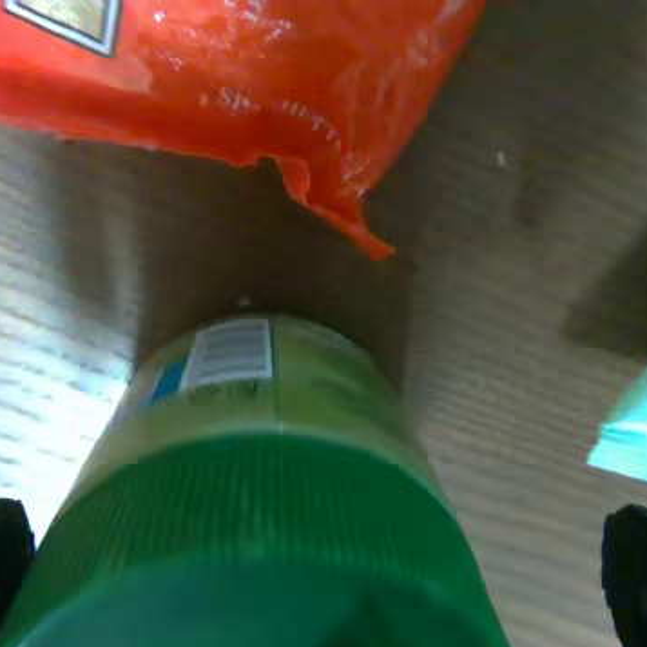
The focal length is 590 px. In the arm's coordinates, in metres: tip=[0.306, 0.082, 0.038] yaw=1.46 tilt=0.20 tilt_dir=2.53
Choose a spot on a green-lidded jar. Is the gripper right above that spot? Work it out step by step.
Green-lidded jar: at (252, 535)
Spot straight below the gripper: (290, 405)
Error right in the picture ≈ -0.009 m
Error up in the picture ≈ 0.022 m (as if seen from straight overhead; perspective puts the point's pixel below the landing spot)
Picture right, in the arm's axes = (cos(yaw), sin(yaw)) = (cos(1.46), sin(1.46)) = (0.111, 0.994)
Picture up, in the arm's axes = (-sin(yaw), cos(yaw)) = (-0.994, 0.111)
Move = error right · picture right + error up · picture up = -0.009 · (0.111, 0.994) + 0.022 · (-0.994, 0.111) = (-0.023, -0.007) m
Target = tip + move = (0.306, 0.082) + (-0.023, -0.007) = (0.283, 0.075) m
Distance to move = √((-0.023)² + (-0.007)²) = 0.024 m
Lined up (within 0.02 m)? 0.024 ≥ 0.02, so no
